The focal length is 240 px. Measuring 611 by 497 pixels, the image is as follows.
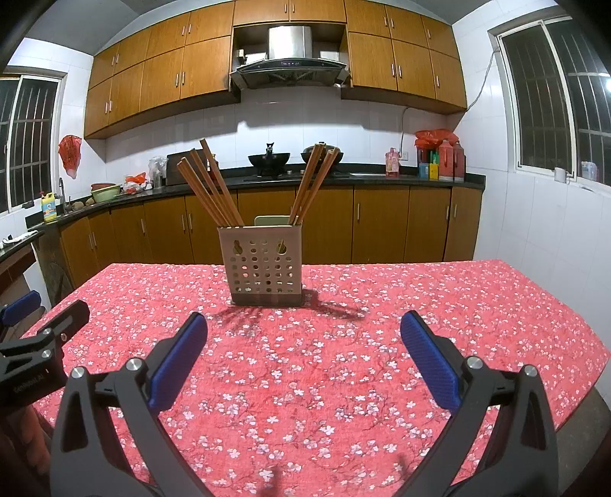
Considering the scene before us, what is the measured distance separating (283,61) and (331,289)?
5.294 feet

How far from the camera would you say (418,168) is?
6.274 feet

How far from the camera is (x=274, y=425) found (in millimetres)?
186

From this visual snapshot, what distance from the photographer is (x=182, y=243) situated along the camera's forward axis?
153.9 centimetres

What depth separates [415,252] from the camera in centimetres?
167.0

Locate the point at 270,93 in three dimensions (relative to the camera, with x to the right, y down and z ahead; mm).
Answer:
(-297, -1372, 1726)

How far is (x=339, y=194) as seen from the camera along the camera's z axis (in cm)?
149.4

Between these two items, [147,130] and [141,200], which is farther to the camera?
[147,130]

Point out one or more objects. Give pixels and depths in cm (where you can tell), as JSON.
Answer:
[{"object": "dark kitchen counter", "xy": [378, 169]}, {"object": "flowered red tablecloth", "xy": [382, 344], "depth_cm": 29.6}, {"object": "perforated beige utensil holder", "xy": [266, 265], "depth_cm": 37.5}, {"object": "wok", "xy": [268, 157], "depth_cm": 154.2}]

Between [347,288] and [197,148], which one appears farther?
[197,148]

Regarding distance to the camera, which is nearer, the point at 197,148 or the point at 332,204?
the point at 332,204

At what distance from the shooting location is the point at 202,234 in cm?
152.6

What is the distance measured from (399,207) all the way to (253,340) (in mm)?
1497

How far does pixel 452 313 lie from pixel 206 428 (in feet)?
1.332

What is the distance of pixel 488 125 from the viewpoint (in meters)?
1.270

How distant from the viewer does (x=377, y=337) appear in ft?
1.021

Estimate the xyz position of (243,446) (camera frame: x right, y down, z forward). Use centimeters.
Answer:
(-5.8, 18.8, 15.9)

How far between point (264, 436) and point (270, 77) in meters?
2.015
